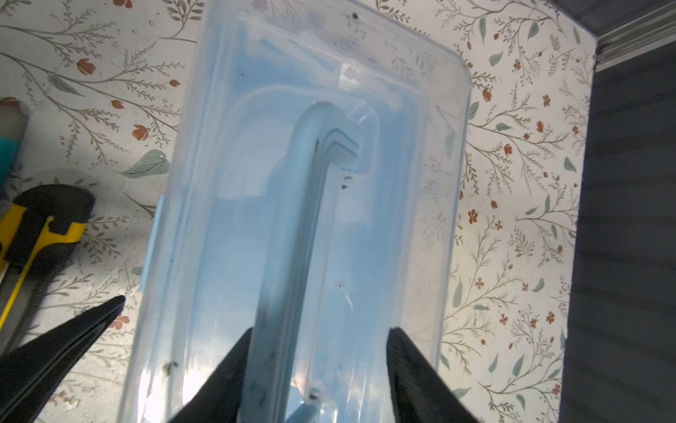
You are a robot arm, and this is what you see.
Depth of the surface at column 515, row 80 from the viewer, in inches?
12.8 in

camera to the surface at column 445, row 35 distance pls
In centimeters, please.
28.9 cm

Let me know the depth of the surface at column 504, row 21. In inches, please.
12.6 in

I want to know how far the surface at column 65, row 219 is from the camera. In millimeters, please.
161 mm

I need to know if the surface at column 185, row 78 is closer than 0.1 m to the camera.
no

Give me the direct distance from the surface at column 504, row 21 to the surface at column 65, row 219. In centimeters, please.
51.0 cm

